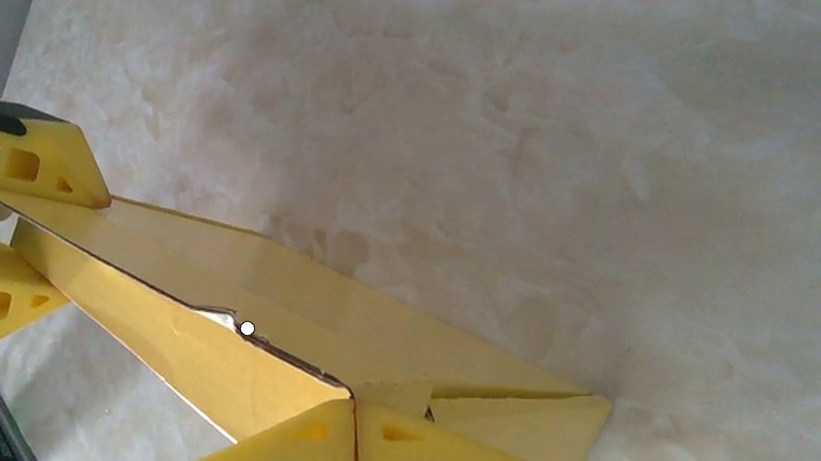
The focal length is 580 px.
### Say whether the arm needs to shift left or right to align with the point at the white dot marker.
From what I can see, left.

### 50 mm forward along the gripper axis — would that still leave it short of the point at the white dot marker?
no

